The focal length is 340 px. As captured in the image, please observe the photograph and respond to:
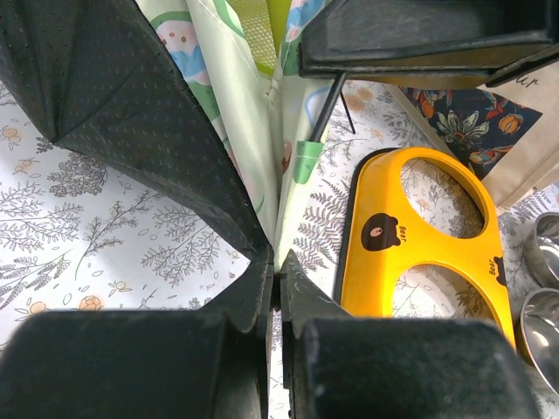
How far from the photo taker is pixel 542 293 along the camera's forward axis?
40.5 centimetres

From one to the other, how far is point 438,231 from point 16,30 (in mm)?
416

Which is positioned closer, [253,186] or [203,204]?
[253,186]

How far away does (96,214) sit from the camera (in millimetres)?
333

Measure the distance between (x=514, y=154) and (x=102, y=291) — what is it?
1.694 ft

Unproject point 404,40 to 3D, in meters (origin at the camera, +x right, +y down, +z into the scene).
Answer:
(0.043, -0.060, 0.117)

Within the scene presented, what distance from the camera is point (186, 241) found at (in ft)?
1.134

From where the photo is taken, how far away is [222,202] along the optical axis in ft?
0.525

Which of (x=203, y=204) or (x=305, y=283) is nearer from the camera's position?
(x=305, y=283)

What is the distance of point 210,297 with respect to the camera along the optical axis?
0.325 m

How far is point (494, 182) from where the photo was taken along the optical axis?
490 mm

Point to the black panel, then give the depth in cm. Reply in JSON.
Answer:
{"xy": [131, 113], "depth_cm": 19.2}

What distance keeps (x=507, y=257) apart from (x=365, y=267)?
253 mm

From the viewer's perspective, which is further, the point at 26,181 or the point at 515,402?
the point at 26,181

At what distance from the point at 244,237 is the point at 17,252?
25.8 centimetres

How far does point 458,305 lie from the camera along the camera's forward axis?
15.95 inches

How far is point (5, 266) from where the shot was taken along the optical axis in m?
0.287

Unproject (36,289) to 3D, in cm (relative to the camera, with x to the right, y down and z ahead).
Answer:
(-20.7, 6.5, 28.5)
